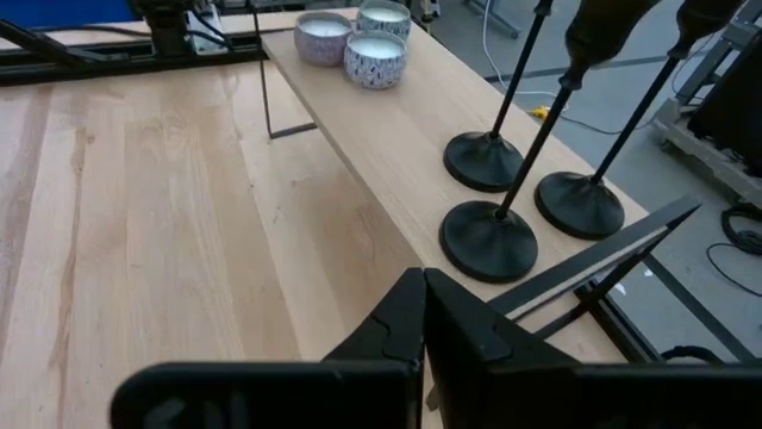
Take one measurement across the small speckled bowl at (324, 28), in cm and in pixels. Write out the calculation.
Real span ~ 5.3 cm
Edge pixels: (294, 31), (346, 44)
Span in the image = sqrt((346 - 294)**2 + (44 - 31)**2) = 54 px
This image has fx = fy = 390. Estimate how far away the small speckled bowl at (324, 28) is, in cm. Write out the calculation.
Depth = focal length * real span / span in the image = 390 * 5.3 / 54 = 38.3 cm
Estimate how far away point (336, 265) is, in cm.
41.9
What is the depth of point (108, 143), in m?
0.505
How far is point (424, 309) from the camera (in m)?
0.079
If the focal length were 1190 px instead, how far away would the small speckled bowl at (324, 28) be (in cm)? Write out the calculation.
Depth = focal length * real span / span in the image = 1190 * 5.3 / 54 = 116.8 cm
